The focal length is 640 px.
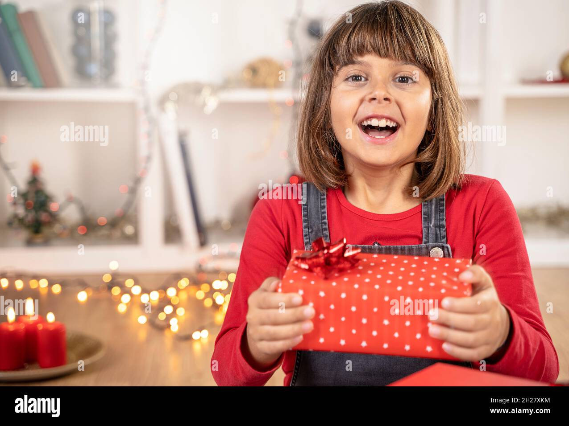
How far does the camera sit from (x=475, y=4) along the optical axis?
223cm

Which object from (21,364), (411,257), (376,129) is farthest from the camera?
(21,364)

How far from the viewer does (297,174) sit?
2108 millimetres

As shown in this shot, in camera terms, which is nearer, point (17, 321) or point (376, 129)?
point (376, 129)

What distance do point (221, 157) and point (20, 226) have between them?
76cm

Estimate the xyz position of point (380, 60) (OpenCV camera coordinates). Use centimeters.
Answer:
(13, -21, 88)

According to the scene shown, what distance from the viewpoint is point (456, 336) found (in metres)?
0.63

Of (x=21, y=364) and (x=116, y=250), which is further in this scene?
(x=116, y=250)

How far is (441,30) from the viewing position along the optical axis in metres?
2.29

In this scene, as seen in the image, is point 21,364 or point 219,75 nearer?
point 21,364

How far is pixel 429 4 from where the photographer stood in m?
2.33

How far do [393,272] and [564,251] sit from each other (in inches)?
67.4

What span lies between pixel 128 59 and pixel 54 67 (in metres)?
0.32

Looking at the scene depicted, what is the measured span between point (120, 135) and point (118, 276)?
58 centimetres

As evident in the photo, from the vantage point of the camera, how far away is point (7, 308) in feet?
5.71

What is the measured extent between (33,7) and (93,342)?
4.43ft

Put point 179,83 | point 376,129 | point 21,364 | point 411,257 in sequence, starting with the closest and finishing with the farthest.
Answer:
1. point 411,257
2. point 376,129
3. point 21,364
4. point 179,83

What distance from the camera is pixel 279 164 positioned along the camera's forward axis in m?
2.44

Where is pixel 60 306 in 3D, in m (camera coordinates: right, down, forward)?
(-0.63, 0.26, 1.80)

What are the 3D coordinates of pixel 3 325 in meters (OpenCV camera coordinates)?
(-0.59, 0.23, 1.33)

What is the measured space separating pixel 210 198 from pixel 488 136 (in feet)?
3.40

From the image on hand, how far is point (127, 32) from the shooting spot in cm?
232

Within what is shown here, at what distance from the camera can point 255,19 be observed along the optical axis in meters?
2.36
